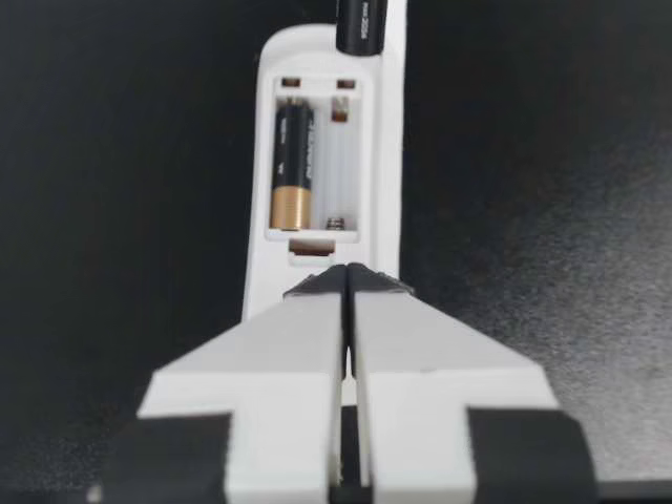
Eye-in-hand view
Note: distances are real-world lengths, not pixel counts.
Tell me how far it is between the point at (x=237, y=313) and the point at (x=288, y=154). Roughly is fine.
It's about 62 millimetres.
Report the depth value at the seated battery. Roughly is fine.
I'd estimate 232 millimetres.
